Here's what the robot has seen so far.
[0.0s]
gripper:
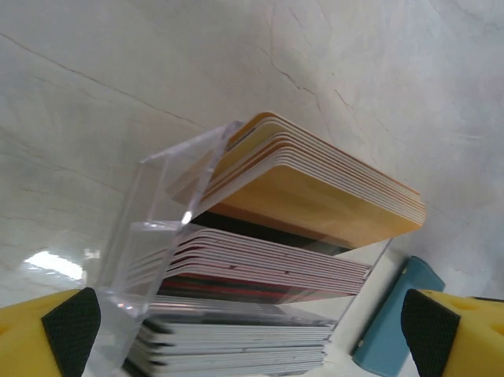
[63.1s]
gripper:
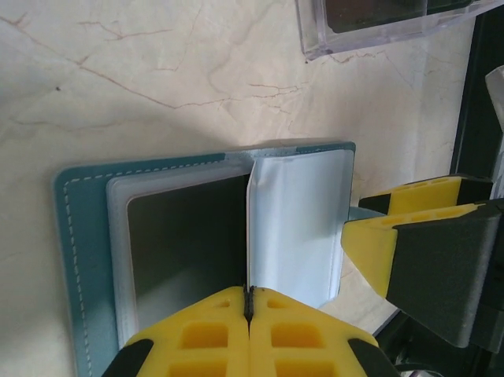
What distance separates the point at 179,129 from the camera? 10.6 centimetres.
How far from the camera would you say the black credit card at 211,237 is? 11.9 centimetres.
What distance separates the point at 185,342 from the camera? 6.9 centimetres.
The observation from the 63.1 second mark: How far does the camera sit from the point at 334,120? 17.2 centimetres.
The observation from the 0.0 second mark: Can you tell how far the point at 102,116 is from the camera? 12.3 centimetres.
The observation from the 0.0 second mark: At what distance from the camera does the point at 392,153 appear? 22.7 centimetres.
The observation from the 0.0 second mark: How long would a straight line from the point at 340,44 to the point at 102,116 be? 13.6 centimetres.
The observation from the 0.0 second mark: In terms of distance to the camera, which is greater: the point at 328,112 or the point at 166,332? The point at 328,112.
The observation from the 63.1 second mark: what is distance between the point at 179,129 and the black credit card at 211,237 4.2 centimetres.
